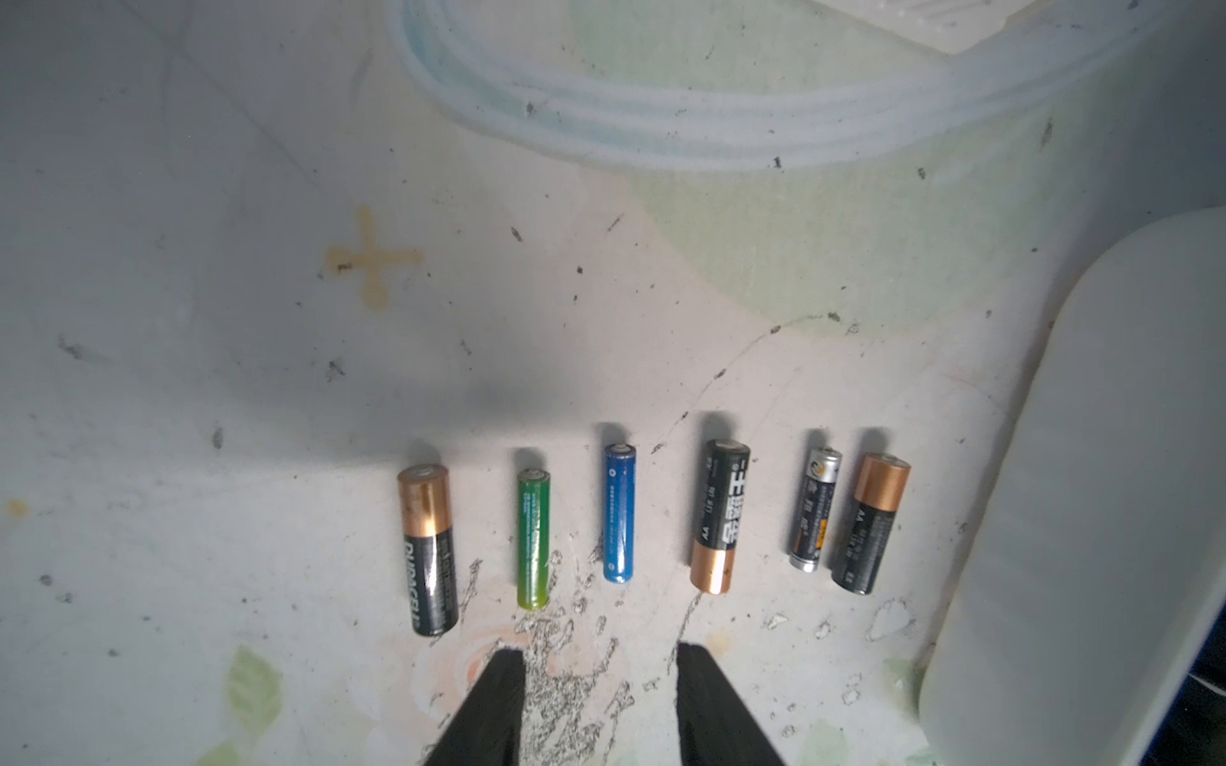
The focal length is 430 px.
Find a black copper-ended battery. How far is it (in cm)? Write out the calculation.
Pixel: (717, 533)
Edges: (707, 592), (730, 440)
Apparent size = √((730 − 707)² + (592 − 440)²) = 154 px
True size ≈ 5.1 cm
Distance from the camera = focal length × true size / apparent size = 430 × 5.1 / 154 = 14.2 cm
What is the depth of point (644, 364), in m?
0.14
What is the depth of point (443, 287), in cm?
12.1
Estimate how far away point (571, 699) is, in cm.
16.3
